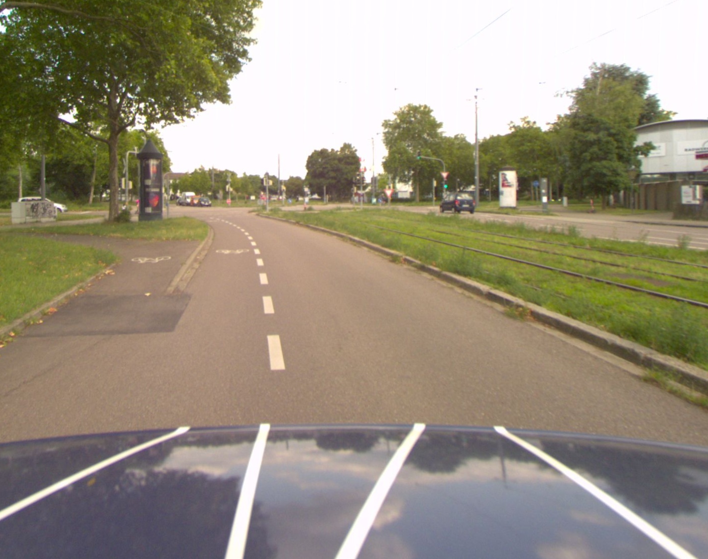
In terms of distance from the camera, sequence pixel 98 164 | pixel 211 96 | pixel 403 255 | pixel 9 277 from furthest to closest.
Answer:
1. pixel 98 164
2. pixel 211 96
3. pixel 403 255
4. pixel 9 277

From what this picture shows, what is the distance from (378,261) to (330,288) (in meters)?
3.08

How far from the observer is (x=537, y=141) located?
6623 centimetres

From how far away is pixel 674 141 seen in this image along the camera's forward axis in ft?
189

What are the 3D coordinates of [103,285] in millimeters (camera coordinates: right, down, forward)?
(-4646, 175, 7881)

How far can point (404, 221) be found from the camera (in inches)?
1042

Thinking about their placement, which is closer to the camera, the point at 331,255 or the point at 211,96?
the point at 331,255

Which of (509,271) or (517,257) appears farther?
(517,257)

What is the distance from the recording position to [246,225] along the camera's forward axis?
23655 millimetres

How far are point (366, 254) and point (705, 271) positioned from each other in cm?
684

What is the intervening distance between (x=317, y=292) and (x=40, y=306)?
4.24m

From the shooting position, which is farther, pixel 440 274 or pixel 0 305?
pixel 440 274

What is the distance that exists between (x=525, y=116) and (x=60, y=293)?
7094 cm

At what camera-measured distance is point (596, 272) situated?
10.6m

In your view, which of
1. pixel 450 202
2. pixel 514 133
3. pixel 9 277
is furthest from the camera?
pixel 514 133

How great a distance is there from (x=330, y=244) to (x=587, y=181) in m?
31.4

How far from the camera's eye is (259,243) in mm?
14801

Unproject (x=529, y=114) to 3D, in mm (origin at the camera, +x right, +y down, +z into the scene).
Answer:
(24018, -23476, 67391)

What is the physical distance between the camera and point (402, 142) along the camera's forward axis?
78.7 meters

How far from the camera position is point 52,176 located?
183 ft

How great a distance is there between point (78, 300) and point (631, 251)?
42.7 feet

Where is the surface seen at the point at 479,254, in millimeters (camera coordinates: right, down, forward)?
(3164, -733, 13125)

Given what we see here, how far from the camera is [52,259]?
9363 mm
